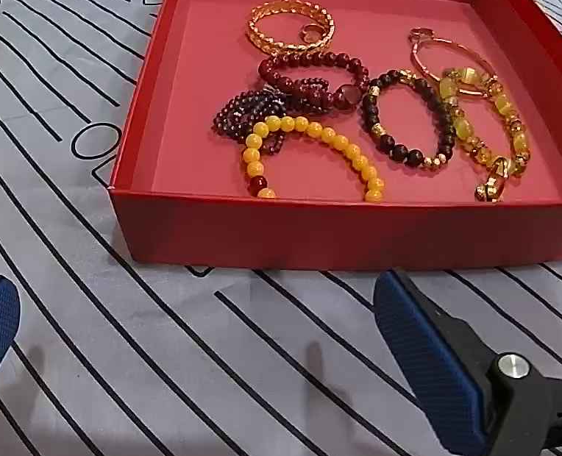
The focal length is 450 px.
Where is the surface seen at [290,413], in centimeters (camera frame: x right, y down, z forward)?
(0.6, 6.6, 15.3)

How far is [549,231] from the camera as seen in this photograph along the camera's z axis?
0.168 metres

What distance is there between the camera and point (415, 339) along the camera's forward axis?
9.6cm

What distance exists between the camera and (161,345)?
0.160 meters

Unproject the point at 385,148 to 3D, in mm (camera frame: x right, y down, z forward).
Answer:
(52, -38, 218)

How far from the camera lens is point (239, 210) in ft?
0.471

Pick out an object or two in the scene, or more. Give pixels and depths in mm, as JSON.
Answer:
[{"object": "tray", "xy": [376, 233], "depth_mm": 158}]

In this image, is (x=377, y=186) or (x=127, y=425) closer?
(x=127, y=425)

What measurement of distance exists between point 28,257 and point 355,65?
20.2 centimetres

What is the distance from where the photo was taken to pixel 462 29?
0.976ft

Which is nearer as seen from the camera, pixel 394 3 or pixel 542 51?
pixel 542 51

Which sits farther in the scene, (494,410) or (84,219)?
(84,219)

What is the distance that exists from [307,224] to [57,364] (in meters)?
0.105

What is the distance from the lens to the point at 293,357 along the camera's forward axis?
0.164 metres

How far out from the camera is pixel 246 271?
181 millimetres

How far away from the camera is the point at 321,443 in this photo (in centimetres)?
14.8

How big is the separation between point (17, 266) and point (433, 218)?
163 millimetres

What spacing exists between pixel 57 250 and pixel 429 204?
0.146m
